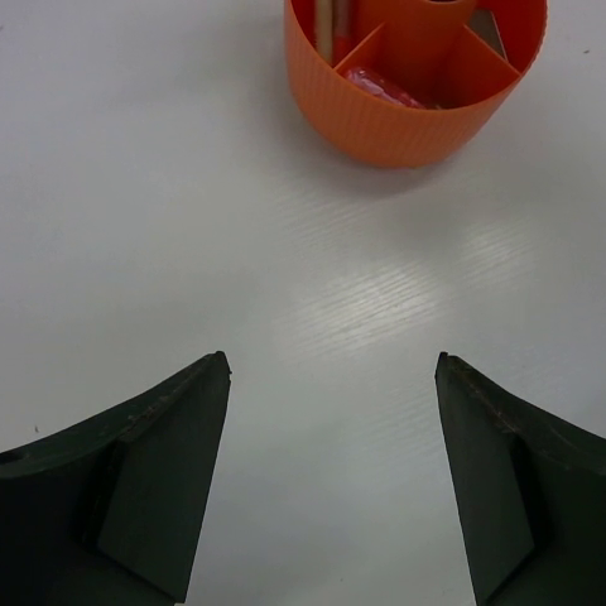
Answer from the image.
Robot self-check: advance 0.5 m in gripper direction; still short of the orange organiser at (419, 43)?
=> no
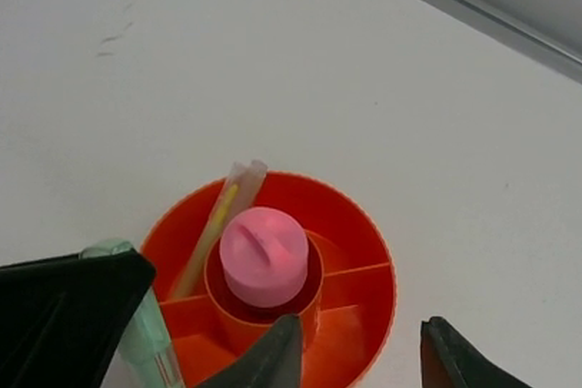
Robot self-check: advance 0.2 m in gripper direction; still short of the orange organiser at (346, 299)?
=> no
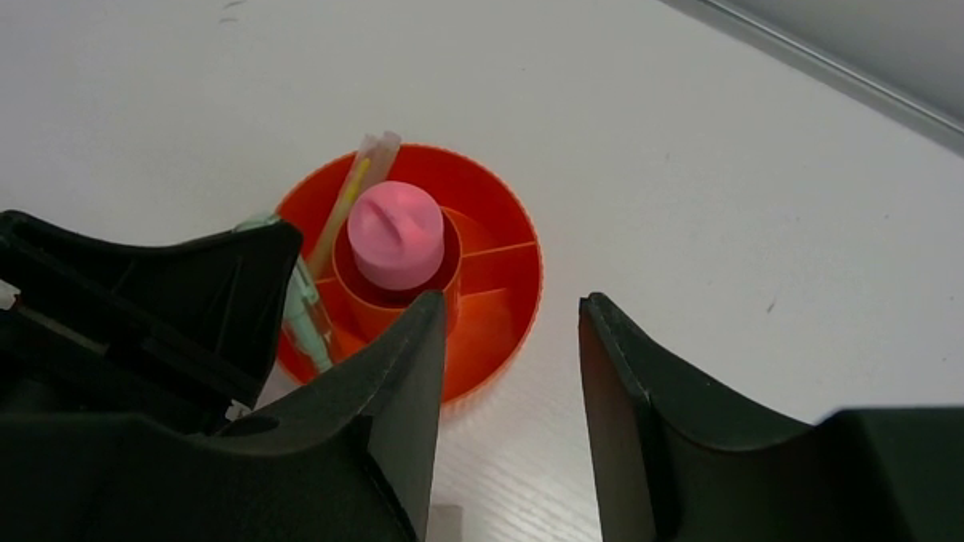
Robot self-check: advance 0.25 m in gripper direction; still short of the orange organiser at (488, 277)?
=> no
